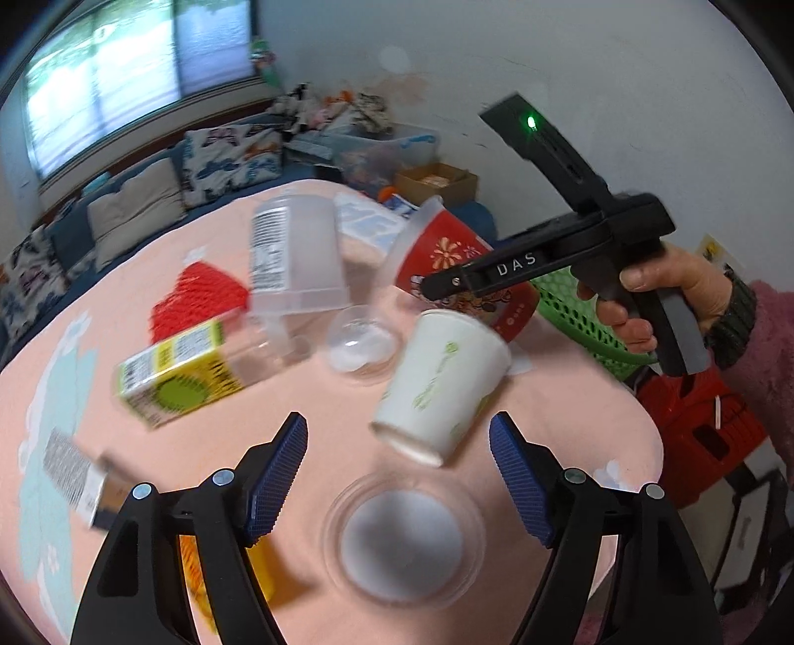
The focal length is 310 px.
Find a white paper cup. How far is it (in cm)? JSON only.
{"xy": [442, 382], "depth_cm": 17.0}
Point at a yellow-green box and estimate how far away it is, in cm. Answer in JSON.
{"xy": [174, 377], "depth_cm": 17.9}
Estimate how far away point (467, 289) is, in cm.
19.7
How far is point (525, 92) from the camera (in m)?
0.692
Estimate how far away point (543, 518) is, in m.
0.064
